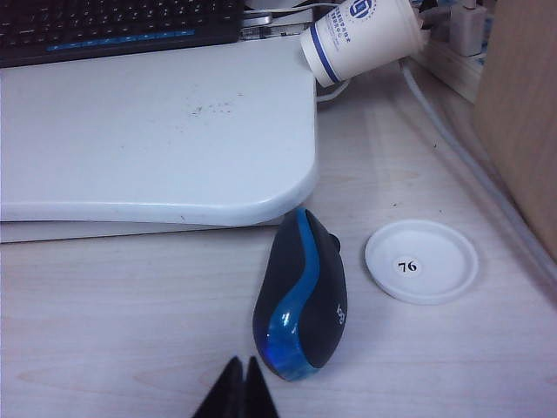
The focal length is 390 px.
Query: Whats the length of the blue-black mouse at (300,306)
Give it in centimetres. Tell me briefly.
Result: Measured end to end, the blue-black mouse at (300,306) is approximately 8.0 centimetres.
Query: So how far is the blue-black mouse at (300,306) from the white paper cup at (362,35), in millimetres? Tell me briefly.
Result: The blue-black mouse at (300,306) and the white paper cup at (362,35) are 241 millimetres apart.
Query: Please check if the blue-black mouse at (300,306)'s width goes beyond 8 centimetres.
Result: no
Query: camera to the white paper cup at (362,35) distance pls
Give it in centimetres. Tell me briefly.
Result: The camera sees the white paper cup at (362,35) at a depth of 32.6 centimetres.
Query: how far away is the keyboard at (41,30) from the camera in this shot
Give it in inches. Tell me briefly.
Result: In camera coordinates, the keyboard at (41,30) has a depth of 19.7 inches.
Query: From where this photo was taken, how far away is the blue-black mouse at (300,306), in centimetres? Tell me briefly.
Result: From the viewpoint of this photo, the blue-black mouse at (300,306) is 18.5 centimetres away.
